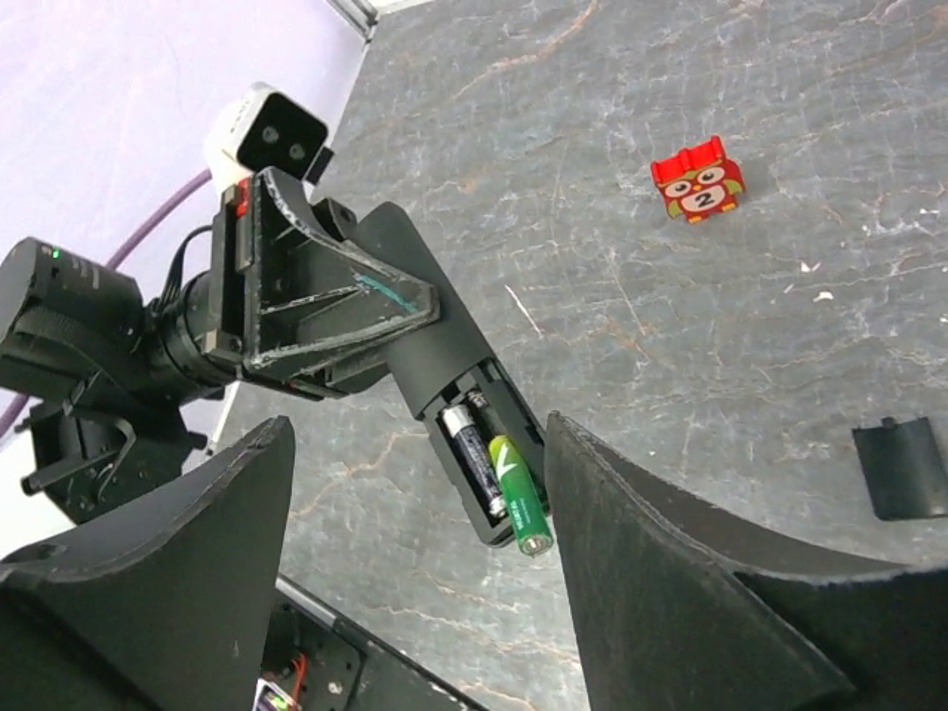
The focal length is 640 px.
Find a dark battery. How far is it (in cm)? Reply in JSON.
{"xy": [459, 422], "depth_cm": 22.7}
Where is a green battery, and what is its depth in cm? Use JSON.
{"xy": [533, 533], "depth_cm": 18.6}
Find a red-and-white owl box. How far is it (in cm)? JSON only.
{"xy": [699, 181], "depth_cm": 45.2}
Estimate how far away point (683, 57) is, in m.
0.553
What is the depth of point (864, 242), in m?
0.421
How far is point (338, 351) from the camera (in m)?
0.261
